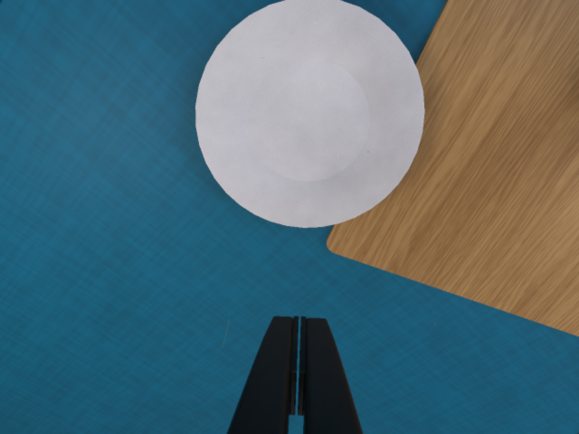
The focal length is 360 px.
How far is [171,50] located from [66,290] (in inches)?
9.50

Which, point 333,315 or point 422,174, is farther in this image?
point 333,315

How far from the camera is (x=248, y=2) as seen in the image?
0.744ft

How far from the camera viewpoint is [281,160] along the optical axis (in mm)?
267

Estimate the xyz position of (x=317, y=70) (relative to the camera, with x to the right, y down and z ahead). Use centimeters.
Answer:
(1.9, -9.6, 23.8)

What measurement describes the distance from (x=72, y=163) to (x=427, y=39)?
0.269 metres

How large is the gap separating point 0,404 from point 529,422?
23.79 inches

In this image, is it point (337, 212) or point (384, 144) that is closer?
point (384, 144)

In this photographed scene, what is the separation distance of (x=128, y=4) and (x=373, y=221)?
0.227 meters

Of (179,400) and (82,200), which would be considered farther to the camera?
(179,400)

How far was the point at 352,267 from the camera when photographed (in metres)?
0.317

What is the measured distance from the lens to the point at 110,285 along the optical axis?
1.094 feet

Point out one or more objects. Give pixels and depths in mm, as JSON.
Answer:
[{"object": "plate", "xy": [309, 112], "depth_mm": 250}]

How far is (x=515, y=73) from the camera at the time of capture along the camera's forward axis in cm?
23.9

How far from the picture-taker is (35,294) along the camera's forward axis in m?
0.341

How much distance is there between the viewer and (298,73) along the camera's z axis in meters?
0.239

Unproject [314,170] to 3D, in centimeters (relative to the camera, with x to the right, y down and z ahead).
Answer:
(1.8, -3.5, 27.0)

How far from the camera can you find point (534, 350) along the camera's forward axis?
0.358 meters
